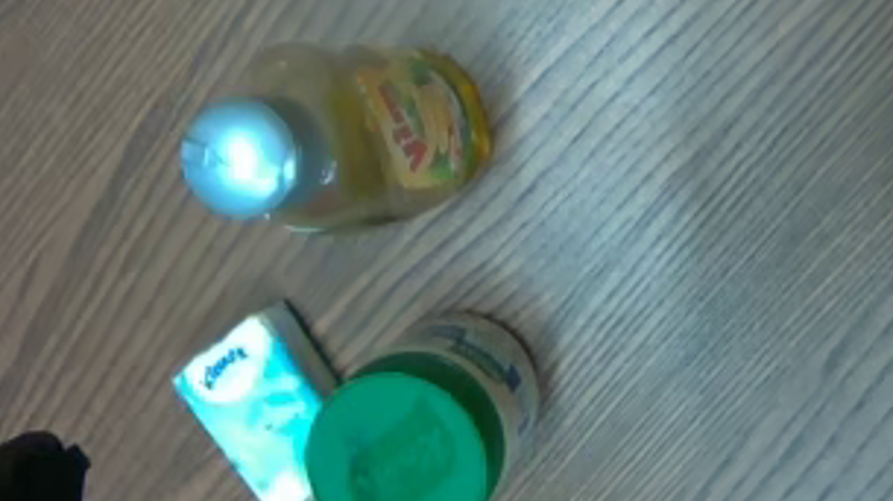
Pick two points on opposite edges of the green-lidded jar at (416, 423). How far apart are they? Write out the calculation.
True size: about 6.2 cm
Endpoints: (360, 368), (491, 498)
Size in the image = sqrt((491 - 360)^2 + (498 - 368)^2) = 185 px
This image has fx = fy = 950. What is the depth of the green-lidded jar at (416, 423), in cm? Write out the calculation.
Depth = focal length * true size / size in the image = 950 * 6.2 / 185 = 31.8 cm
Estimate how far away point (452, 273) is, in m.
0.404
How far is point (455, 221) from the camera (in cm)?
40.2
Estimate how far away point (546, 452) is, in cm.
40.3
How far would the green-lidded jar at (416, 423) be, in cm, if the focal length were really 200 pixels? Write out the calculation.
Depth = focal length * true size / size in the image = 200 * 6.2 / 185 = 6.7 cm
